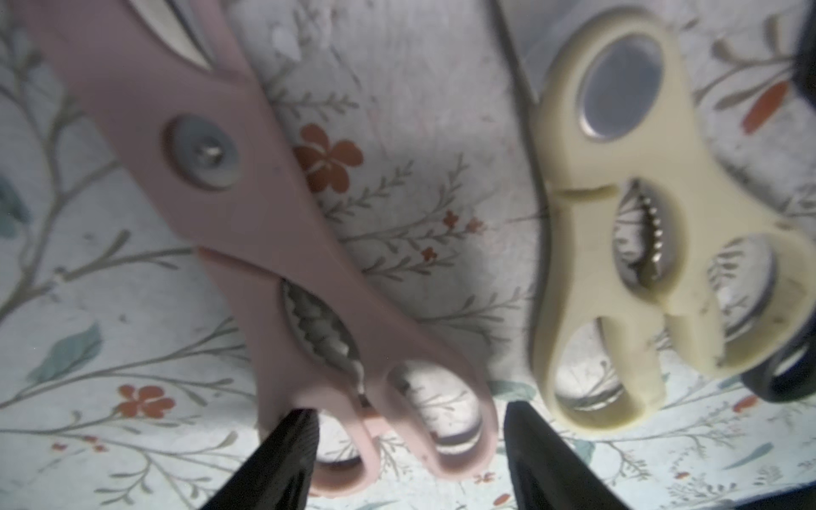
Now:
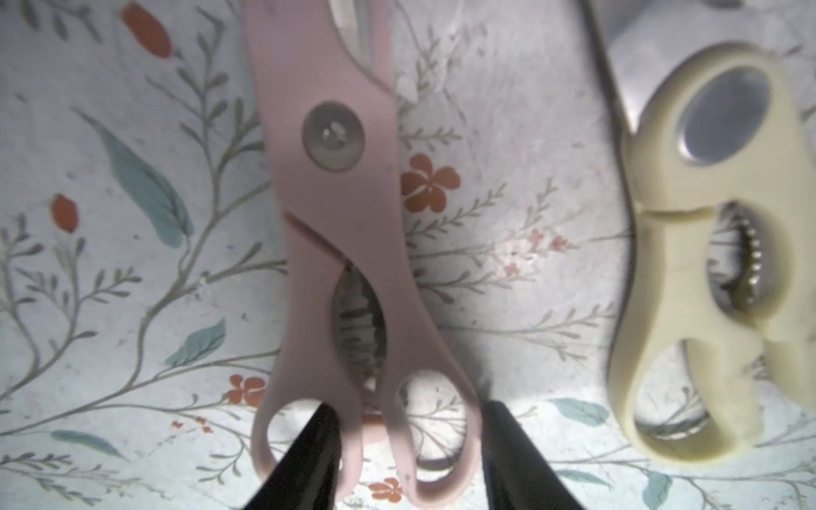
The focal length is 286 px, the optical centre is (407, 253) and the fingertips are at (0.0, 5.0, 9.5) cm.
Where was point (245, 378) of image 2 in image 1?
[138, 388]
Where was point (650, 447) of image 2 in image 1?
[571, 420]
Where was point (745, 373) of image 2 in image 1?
[649, 347]
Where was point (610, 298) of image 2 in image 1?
[530, 280]
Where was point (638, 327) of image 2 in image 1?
[554, 309]
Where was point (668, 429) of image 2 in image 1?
[589, 400]
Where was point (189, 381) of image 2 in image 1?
[65, 396]
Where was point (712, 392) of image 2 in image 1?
[623, 365]
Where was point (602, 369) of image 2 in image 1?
[526, 350]
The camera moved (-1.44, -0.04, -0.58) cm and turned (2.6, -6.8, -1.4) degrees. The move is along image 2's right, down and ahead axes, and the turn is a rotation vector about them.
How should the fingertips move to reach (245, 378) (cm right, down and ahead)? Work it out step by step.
Match in image 1: (138, 388)
Lens distortion: small
With the camera's turn undone = (138, 388) rotated by (-2.6, 6.8, 1.4) degrees = (188, 384)
Shift in x = 188 - 245 = -57 px
Pixels from centre = 188 - 407 = -219 px
Depth = (focal length * move right - pixels from centre * move ahead) / shift = (286 * (-1.44) - (-219) * (-0.58)) / (-57) = (-411.84 - 127.02) / (-57) = -538.86 / (-57) = 9.5 cm
Right of the camera: about -5.4 cm
Down from the camera: about 3.9 cm
From the fingertips = (right, down, depth) - fingertips = (-5.4, 3.9, 9.5) - (0.0, 5.0, 9.5) = (-5.4, -1.1, 0.0) cm
Between the fingers? no
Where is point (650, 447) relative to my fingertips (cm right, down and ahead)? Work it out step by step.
Match in image 1: (571, 420)
Lens distortion: small
With the camera's turn undone = (571, 420) rotated by (-2.6, 6.8, 1.4) degrees = (621, 458)
Shift in x = 621 - 650 = -29 px
Pixels from centre = 621 - 407 = 214 px
Depth = (focal length * move right - pixels from centre * move ahead) / shift = (286 * (-1.44) - 214 * (-0.58)) / (-29) = (-411.84 - (-124.12)) / (-29) = -287.72 / (-29) = 9.9 cm
Right of the camera: about 8.5 cm
Down from the camera: about 6.3 cm
From the fingertips = (right, down, depth) - fingertips = (8.5, 6.3, 9.9) - (0.0, 5.0, 9.5) = (8.5, 1.3, 0.4) cm
Between the fingers? no
